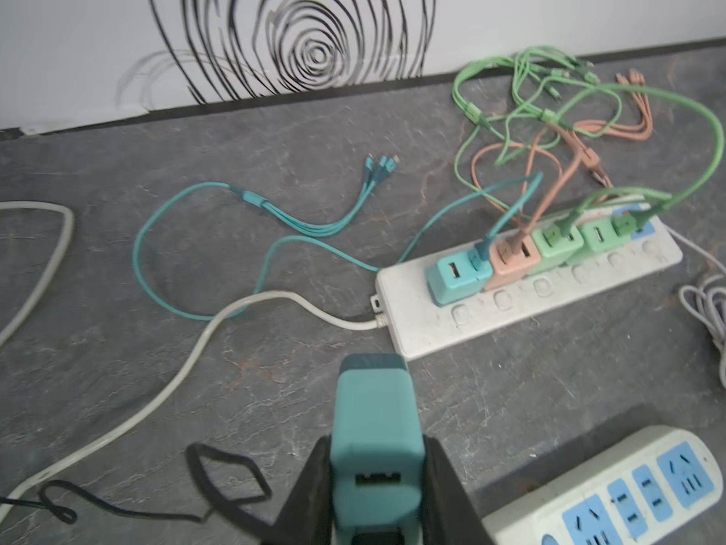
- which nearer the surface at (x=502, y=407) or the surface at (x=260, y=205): The surface at (x=502, y=407)
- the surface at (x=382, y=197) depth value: 34.0 cm
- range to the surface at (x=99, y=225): 32.5 cm
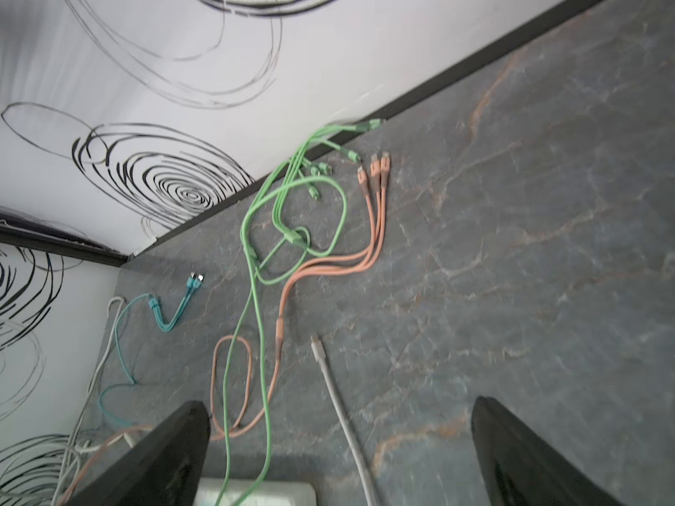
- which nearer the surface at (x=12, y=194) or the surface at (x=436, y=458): The surface at (x=436, y=458)
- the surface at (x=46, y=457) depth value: 63.5 cm
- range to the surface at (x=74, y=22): 27.7 cm
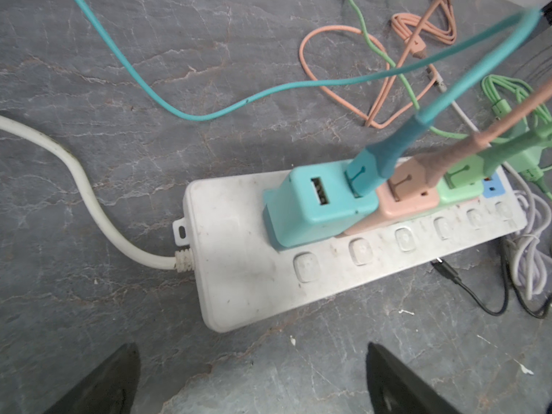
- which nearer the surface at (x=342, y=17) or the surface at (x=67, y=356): The surface at (x=67, y=356)
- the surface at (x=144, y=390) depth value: 12.1 cm
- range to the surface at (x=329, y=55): 26.1 cm
